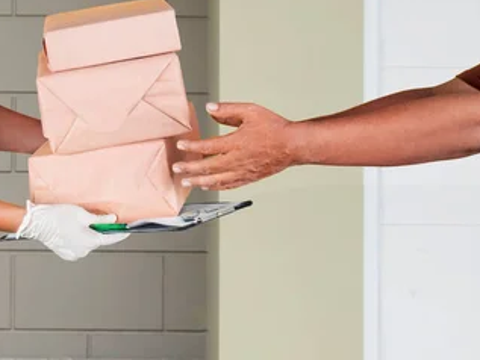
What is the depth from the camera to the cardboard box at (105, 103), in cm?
442.3
